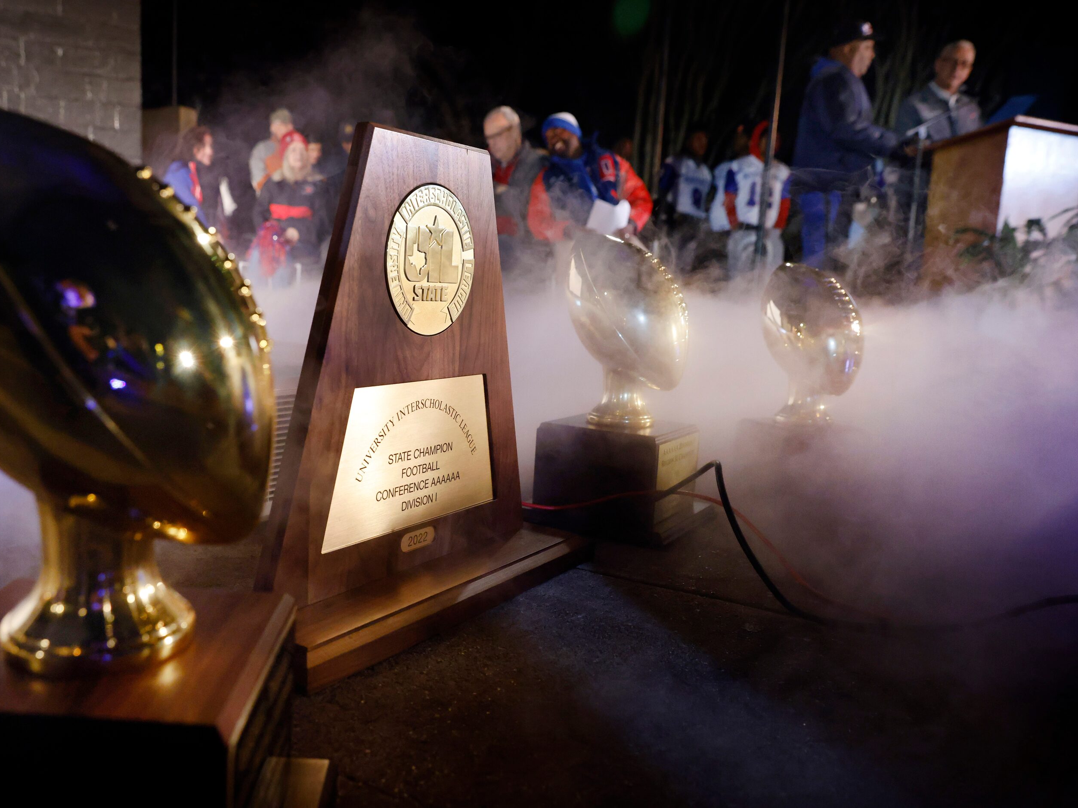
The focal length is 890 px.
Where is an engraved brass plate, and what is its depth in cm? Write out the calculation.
Location: (409, 457)
Endpoints: (322, 541), (484, 386)
Apparent span = sqrt((484 - 322)**2 + (541 - 386)**2) = 224 px
True span ~ 22.6 cm
Distance from the camera = focal length * true span / apparent span = 890 * 22.6 / 224 = 89.8 cm
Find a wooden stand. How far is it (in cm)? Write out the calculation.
Location: (394, 354)
Endpoints: (386, 656), (413, 135)
Apparent span = sqrt((413 - 386)**2 + (656 - 135)**2) = 522 px
True span ~ 49.1 cm
Distance from the camera = focal length * true span / apparent span = 890 * 49.1 / 522 = 83.7 cm
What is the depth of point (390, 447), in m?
0.867
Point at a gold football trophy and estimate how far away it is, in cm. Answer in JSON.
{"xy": [78, 363], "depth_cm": 43.4}
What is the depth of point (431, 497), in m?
0.922
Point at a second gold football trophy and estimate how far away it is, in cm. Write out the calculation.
Location: (622, 420)
Endpoints: (617, 538), (625, 242)
Apparent span = sqrt((625 - 617)**2 + (538 - 242)**2) = 296 px
True span ~ 38.9 cm
Distance from the camera = focal length * true span / apparent span = 890 * 38.9 / 296 = 117.0 cm
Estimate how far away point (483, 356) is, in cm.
98.5
